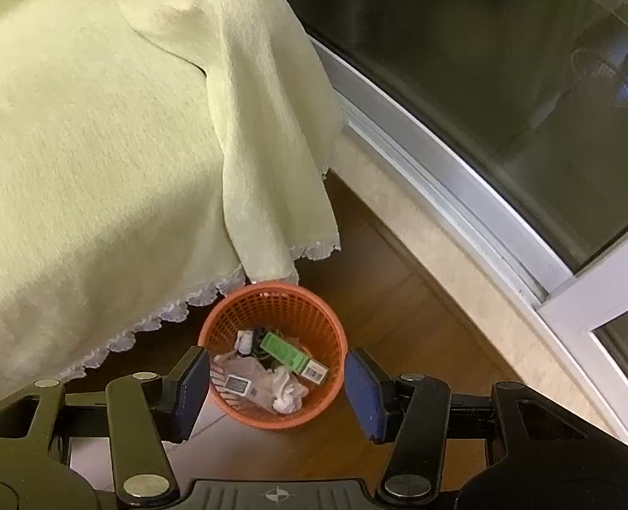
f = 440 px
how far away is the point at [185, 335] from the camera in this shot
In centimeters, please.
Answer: approximately 72.2 centimeters
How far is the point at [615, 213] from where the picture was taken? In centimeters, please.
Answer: approximately 67.2 centimeters
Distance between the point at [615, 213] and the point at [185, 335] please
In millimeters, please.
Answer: approximately 791 millimeters
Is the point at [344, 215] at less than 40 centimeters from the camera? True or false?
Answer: false
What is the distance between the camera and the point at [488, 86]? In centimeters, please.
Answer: approximately 77.6 centimeters
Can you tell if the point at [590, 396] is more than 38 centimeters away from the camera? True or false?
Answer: true
